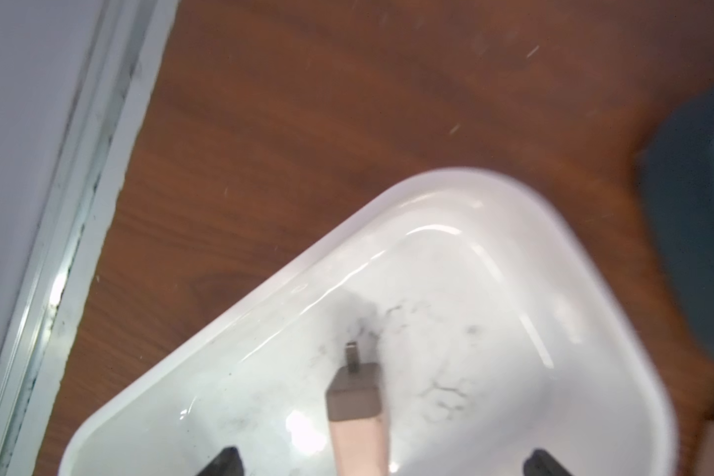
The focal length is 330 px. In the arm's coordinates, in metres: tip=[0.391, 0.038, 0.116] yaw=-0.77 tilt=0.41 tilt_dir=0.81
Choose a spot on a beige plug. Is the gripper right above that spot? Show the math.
Beige plug: pixel (355, 395)
Spot straight below the gripper: (380, 335)
Error right in the image ≈ -0.013 m
Error up in the image ≈ -0.020 m
Image right, in the arm's axes = (cos(yaw), sin(yaw)) = (cos(-0.77), sin(-0.77)) = (0.718, -0.696)
Image up, in the arm's axes = (-sin(yaw), cos(yaw)) = (0.696, 0.718)
Move = error right × image right + error up × image up = -0.013 × (0.718, -0.696) + (-0.020) × (0.696, 0.718) = (-0.023, -0.005) m
New position = tip + move = (0.391, 0.038) + (-0.023, -0.005) = (0.368, 0.033) m
Length of the move = √((-0.023)² + (-0.005)²) = 0.024 m
Lined up (within 0.02 m)? 0.024 ≥ 0.02, so no
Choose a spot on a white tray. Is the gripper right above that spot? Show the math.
White tray: pixel (457, 277)
Spot straight below the gripper: (380, 335)
Error right in the image ≈ 0.044 m
Error up in the image ≈ 0.031 m
Image right, in the arm's axes = (cos(yaw), sin(yaw)) = (cos(-0.77), sin(-0.77)) = (0.718, -0.696)
Image up, in the arm's axes = (-sin(yaw), cos(yaw)) = (0.696, 0.718)
Move = error right × image right + error up × image up = 0.044 × (0.718, -0.696) + 0.031 × (0.696, 0.718) = (0.053, -0.008) m
New position = tip + move = (0.391, 0.038) + (0.053, -0.008) = (0.444, 0.030) m
Length of the move = √(0.053² + (-0.008)²) = 0.054 m
Lined up (within 0.02 m)? 0.054 ≥ 0.02, so no
